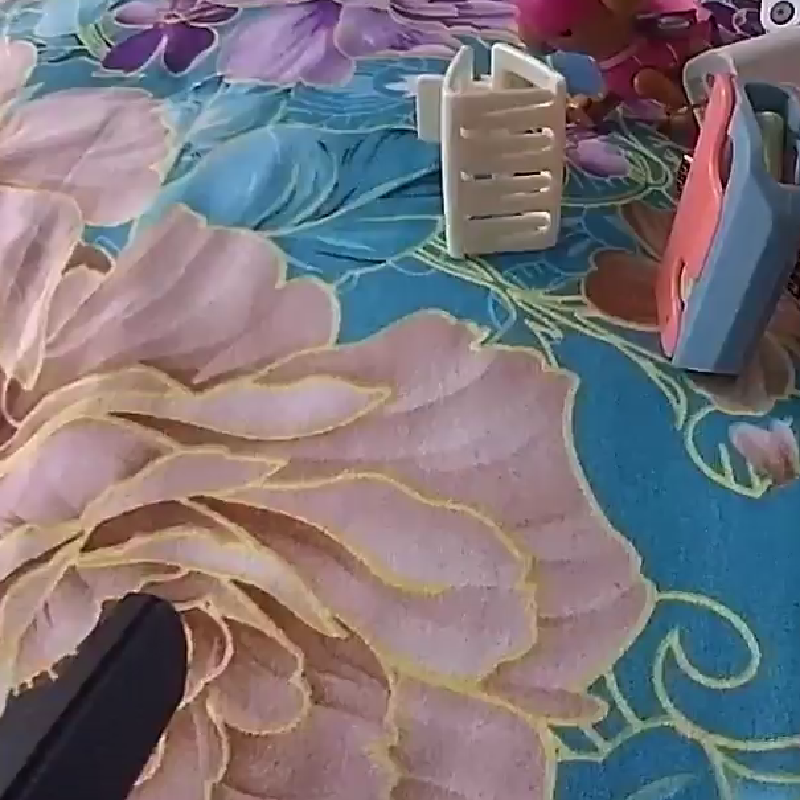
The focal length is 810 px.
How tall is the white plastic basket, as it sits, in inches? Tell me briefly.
Its top is 2.0 inches up.
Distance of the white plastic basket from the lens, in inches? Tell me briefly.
7.7 inches.
